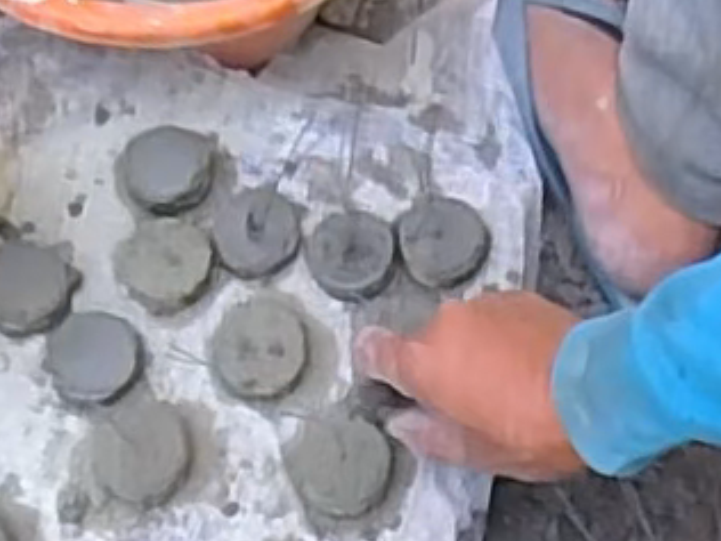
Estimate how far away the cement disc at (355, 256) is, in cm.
66.9
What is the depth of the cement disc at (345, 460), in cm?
62.9
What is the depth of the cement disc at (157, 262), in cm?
66.7
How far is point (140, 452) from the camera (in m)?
0.617
